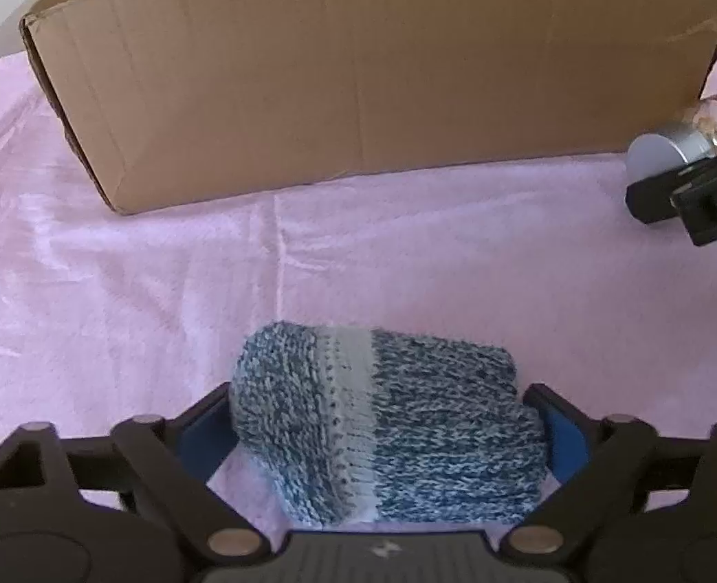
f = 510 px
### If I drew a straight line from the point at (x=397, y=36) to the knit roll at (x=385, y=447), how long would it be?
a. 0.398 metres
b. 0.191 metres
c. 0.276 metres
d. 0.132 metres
d

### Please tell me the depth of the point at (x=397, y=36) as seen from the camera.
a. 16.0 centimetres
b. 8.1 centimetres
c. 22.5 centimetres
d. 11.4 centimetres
a

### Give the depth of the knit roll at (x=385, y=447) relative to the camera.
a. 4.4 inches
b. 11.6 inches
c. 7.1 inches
a

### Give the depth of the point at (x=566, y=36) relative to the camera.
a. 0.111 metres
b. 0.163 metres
b

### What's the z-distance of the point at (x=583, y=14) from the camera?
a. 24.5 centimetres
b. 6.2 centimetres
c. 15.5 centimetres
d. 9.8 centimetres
c

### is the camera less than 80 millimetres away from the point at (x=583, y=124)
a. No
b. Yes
a

